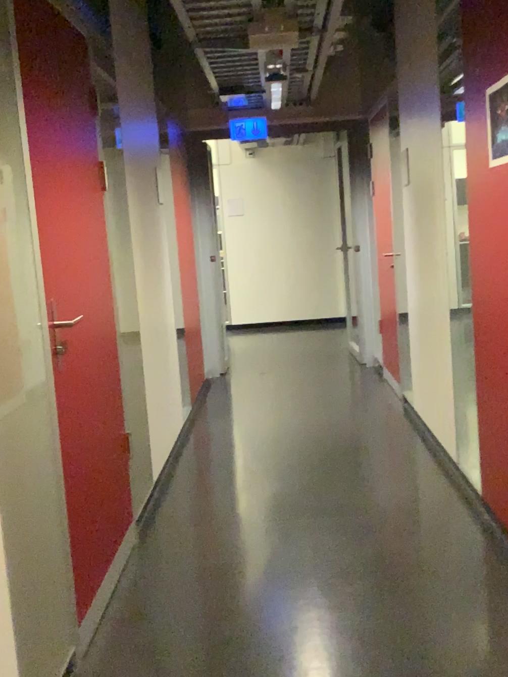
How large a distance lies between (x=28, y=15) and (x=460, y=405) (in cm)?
260

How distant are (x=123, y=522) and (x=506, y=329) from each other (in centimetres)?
175

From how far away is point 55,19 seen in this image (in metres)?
2.69

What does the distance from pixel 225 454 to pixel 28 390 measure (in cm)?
255

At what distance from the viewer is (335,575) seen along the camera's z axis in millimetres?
2982

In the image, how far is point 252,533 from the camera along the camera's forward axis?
344 centimetres

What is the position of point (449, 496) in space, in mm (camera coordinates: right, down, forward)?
(904, 730, 3711)

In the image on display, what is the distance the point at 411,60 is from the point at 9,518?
131 inches

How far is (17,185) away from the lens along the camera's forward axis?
219 cm

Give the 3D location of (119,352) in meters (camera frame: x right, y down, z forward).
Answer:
(-0.58, 0.06, 3.45)

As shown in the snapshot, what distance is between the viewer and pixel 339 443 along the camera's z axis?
4.74 m

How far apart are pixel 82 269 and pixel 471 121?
5.26 feet

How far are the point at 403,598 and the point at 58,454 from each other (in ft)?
4.17

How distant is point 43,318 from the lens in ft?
7.71

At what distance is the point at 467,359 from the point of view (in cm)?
370

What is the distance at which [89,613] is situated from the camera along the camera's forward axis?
2.76m

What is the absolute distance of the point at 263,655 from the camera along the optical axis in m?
2.46

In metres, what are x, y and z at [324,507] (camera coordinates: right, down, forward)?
(0.32, 0.78, 3.70)
